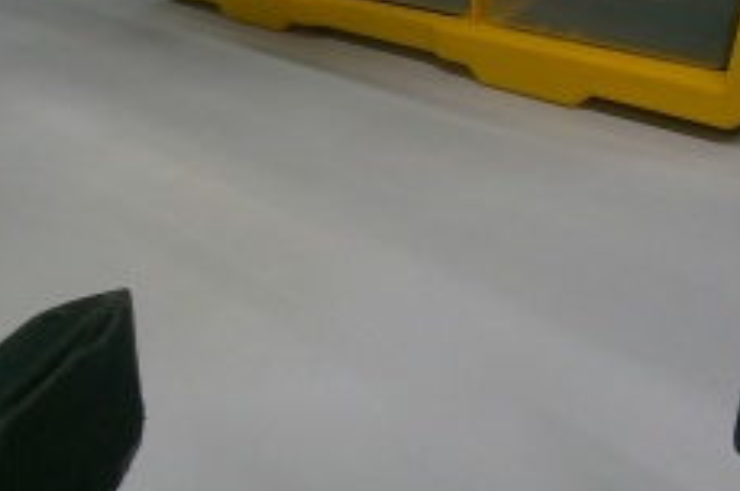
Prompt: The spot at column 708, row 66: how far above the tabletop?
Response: It's 28 mm up.

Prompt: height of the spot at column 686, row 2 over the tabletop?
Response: It's 50 mm up.

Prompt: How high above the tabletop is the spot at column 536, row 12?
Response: Its height is 35 mm.

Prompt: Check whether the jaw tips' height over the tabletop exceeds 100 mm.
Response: no

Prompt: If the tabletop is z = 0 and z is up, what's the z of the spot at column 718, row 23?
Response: It's 44 mm up.

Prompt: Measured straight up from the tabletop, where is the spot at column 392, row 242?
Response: Its height is 0 mm.

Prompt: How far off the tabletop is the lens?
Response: The camera is at 155 mm.

